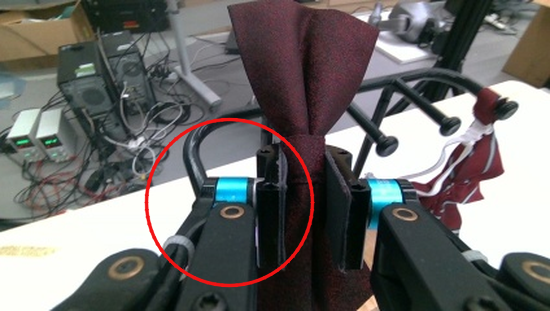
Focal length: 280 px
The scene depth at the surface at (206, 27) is one hundred sixty-three centimetres.
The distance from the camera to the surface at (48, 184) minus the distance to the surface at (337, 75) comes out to one hundred ten centimetres.
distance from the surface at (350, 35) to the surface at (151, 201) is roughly thirty-four centimetres
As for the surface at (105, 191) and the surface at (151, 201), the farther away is the surface at (105, 191).
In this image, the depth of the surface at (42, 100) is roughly one hundred sixty-five centimetres.
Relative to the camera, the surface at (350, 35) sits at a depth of nine centimetres.
